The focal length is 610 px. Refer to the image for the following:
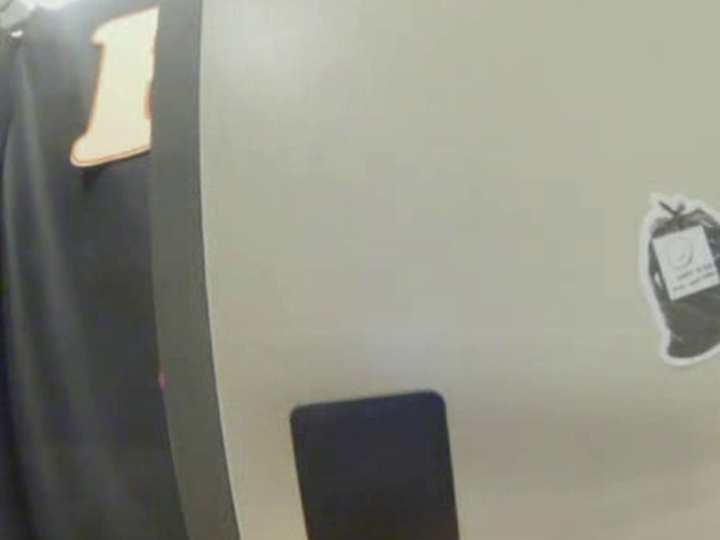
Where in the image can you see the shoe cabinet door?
[546, 202]

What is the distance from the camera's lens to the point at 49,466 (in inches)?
27.79

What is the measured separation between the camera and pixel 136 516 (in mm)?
667

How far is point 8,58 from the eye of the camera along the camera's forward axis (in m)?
0.906

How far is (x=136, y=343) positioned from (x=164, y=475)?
189 millimetres

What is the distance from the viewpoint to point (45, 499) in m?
0.695

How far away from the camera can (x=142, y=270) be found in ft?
2.445

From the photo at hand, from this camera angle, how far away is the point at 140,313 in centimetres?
73.0

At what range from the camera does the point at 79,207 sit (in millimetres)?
792

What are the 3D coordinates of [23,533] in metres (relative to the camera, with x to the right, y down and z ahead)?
(-0.471, 0.390, 0.666)

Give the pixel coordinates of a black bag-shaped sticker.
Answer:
(698, 280)

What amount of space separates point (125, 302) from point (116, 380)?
0.113m

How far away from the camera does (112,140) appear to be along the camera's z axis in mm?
792

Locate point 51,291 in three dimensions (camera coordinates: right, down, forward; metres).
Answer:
(-0.425, 0.023, 0.766)
